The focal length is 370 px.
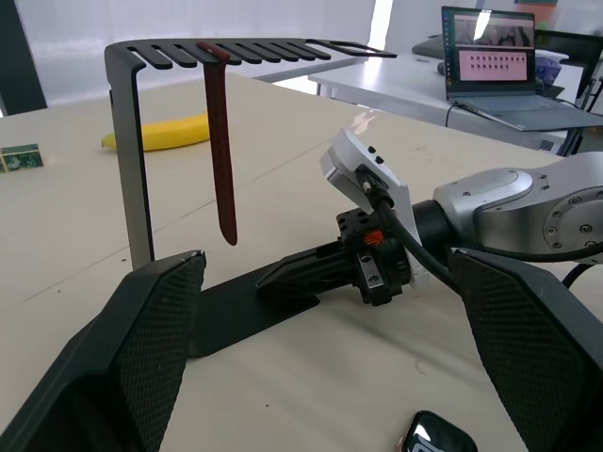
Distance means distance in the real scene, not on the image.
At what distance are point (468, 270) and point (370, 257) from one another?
0.143 metres

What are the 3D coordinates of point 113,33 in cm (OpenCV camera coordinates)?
(-36.3, -37.5, 71.3)

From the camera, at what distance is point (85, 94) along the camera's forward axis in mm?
712

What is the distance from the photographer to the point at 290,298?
0.876ft

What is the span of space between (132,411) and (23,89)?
2.406ft

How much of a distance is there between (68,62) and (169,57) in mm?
701

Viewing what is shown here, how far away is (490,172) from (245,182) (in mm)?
259

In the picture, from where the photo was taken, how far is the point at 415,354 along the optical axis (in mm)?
235

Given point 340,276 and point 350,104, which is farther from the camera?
point 350,104

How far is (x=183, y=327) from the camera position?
0.085 metres

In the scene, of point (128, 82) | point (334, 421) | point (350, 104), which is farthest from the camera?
point (350, 104)

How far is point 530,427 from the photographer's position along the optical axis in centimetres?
7.0

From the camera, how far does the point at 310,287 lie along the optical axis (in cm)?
25.7

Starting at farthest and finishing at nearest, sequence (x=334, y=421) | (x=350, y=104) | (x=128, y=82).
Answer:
(x=350, y=104), (x=334, y=421), (x=128, y=82)

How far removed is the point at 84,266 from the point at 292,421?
209 mm

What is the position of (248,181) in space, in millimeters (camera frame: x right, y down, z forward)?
(-59, -50, 422)

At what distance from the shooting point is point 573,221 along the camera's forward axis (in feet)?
0.665

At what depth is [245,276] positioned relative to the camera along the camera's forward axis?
287 mm

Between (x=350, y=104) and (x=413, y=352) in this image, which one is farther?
(x=350, y=104)

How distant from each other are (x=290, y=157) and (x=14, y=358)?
0.348 metres

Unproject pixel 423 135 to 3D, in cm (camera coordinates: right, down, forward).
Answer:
(19.6, -14.2, 58.1)

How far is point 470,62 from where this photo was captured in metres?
0.960

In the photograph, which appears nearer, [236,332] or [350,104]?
[236,332]
